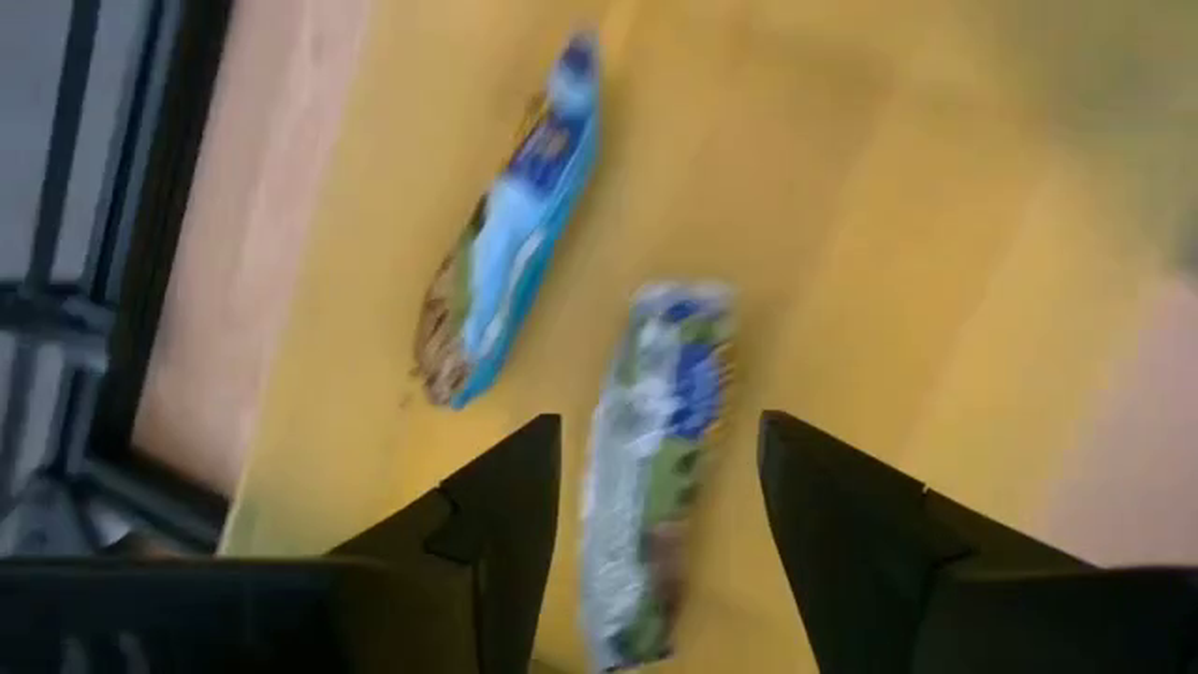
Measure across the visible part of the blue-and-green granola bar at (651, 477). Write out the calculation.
True size ≈ 3.6 cm
Opposite edges: (589, 464), (699, 487)
Apparent size = √((699 - 589)² + (487 - 464)²) = 112 px
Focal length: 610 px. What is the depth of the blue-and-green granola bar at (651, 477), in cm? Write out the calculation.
Depth = focal length · true size / apparent size = 610 · 3.6 / 112 = 19.6 cm
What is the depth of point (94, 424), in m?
0.242
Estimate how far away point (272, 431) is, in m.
0.172
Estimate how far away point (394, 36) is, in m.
0.155
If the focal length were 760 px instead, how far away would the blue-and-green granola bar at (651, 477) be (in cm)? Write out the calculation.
Depth = focal length · true size / apparent size = 760 · 3.6 / 112 = 24.4 cm
